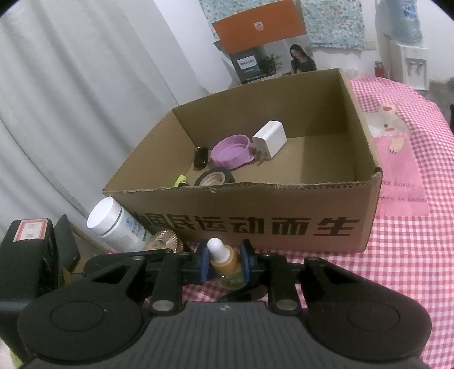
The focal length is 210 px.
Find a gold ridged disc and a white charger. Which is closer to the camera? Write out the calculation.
Gold ridged disc: at (165, 240), depth ≈ 23.1 cm
White charger: at (269, 139), depth ≈ 28.9 cm
Comparison: 23.1 < 28.9
Closer: gold ridged disc
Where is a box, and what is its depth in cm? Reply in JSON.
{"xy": [255, 224], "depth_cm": 18.1}
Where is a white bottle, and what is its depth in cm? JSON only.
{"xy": [116, 224], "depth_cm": 22.4}
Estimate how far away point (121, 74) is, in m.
1.014
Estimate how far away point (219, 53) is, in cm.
146.2
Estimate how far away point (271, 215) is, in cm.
16.2
